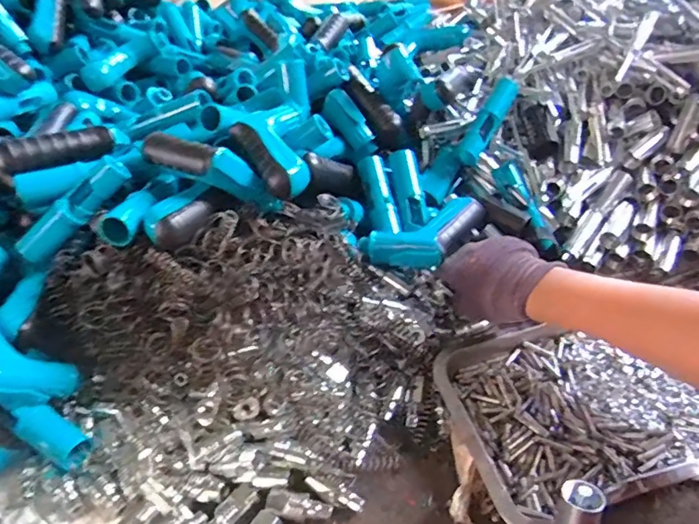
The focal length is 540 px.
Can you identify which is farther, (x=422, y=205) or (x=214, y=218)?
(x=422, y=205)

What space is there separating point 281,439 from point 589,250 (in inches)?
16.12

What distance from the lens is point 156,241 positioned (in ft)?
1.609

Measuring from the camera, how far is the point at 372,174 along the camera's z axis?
1.990 ft

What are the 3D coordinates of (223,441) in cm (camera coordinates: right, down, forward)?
(-10.7, 15.4, 46.9)

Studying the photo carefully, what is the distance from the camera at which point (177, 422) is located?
492 mm

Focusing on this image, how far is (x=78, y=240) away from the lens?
0.569 m

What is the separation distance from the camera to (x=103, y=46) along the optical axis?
2.912ft

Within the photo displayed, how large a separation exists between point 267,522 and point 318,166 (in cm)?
32.6

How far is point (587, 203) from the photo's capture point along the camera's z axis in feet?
2.176

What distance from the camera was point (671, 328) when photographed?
39.3 cm

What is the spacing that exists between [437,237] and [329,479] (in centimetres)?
25.4

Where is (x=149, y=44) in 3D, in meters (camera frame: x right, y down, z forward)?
(-0.301, -0.329, 0.835)

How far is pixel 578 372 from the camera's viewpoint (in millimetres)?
498

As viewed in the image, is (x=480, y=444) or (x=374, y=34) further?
(x=374, y=34)

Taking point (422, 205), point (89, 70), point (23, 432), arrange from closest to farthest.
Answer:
1. point (23, 432)
2. point (422, 205)
3. point (89, 70)

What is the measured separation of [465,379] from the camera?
1.665ft

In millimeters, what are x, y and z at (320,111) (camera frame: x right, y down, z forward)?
(-35, -186, 671)

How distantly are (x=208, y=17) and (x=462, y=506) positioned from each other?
952 mm

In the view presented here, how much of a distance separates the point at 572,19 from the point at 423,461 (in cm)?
65.4

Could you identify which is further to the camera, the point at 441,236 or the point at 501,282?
the point at 441,236

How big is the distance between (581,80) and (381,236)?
379 mm

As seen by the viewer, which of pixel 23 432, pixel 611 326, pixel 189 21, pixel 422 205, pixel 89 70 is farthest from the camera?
pixel 189 21
